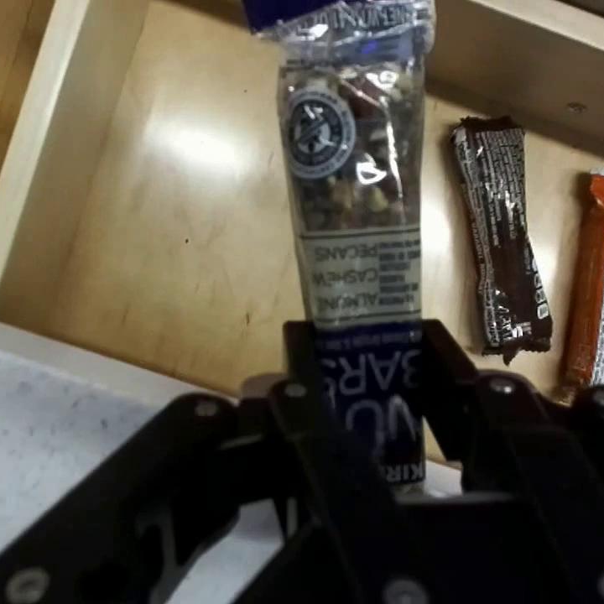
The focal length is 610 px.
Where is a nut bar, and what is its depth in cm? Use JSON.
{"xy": [487, 139], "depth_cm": 31.0}
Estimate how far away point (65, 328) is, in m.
0.333
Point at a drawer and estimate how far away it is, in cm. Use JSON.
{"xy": [133, 265], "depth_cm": 33.2}
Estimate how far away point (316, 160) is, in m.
0.143
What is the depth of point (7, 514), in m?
0.183
